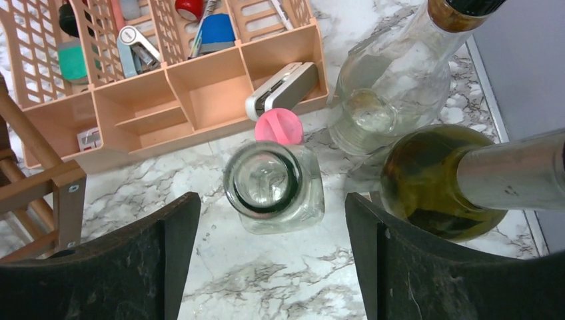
Looking through the camera, point <125, 148> is about 329 millimeters away.
Between point <116, 295> and point <551, 251>, the one closer to the camera is point <116, 295>.
The z-distance from the camera to point <376, 22> is 383 millimeters.
In this image, the depth of point <208, 246> is roughly 359 millimeters.
Between point <143, 27> and point <261, 96>, the more distant from the lens is point <143, 27>.
